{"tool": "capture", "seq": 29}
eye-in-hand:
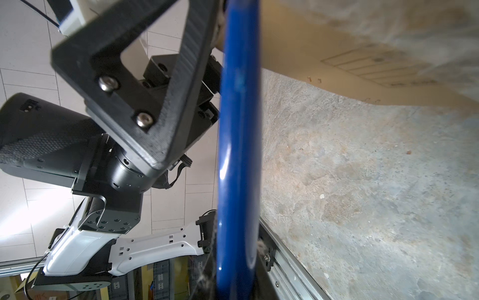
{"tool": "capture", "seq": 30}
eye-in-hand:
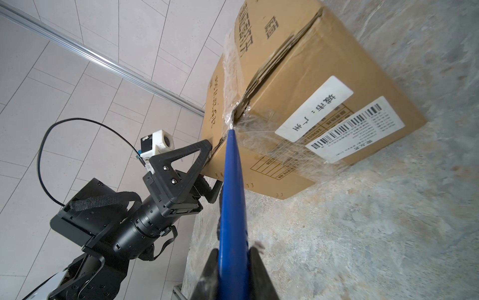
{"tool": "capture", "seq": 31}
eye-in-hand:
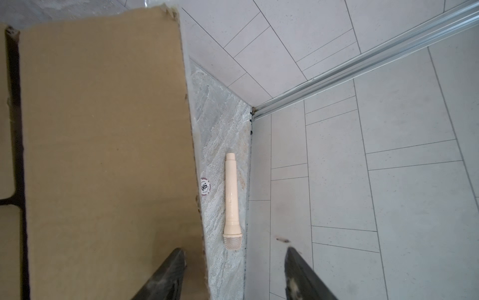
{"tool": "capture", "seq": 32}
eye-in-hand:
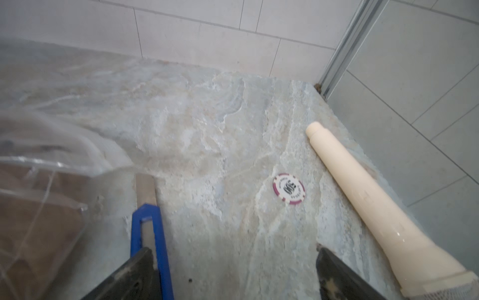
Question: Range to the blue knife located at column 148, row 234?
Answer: 5.7 in

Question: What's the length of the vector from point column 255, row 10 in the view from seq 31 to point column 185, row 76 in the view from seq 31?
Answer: 14.4 in

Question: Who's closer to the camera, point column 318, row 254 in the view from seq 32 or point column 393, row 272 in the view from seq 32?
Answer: point column 318, row 254 in the view from seq 32

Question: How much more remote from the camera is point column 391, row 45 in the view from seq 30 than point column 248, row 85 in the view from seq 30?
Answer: 3.4 in

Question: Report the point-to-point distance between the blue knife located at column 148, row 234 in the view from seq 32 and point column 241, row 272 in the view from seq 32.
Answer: 3.4 in

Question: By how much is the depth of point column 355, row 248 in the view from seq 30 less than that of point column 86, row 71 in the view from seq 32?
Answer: 3.3 in

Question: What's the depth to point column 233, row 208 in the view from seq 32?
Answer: 7.0 in

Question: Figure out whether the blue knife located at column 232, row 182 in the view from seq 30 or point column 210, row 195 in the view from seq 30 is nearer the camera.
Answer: the blue knife located at column 232, row 182 in the view from seq 30

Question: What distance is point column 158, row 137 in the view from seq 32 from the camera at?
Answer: 8.8 in

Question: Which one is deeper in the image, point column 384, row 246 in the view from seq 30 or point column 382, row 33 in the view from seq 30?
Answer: point column 382, row 33 in the view from seq 30

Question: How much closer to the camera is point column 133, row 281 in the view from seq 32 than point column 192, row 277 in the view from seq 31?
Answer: 1.0 in

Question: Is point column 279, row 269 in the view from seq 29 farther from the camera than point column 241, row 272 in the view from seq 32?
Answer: yes

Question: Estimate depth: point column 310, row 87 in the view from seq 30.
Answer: 6.0 in

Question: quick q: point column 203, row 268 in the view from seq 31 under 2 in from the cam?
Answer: no

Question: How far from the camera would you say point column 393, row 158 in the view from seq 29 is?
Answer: 7.1 in

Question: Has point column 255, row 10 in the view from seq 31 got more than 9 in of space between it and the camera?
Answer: yes

